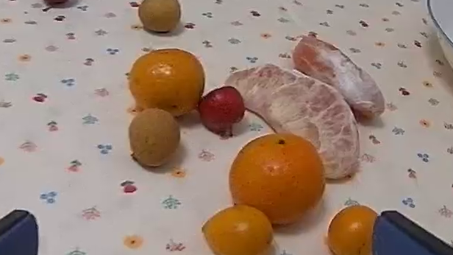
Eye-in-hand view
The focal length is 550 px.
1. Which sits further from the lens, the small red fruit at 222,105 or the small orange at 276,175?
small red fruit
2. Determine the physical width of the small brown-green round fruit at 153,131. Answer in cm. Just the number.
2.3
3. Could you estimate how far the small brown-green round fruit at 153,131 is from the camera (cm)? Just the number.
25.2
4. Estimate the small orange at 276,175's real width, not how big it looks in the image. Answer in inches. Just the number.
1.6
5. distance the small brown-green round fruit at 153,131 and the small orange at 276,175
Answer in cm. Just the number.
6.2
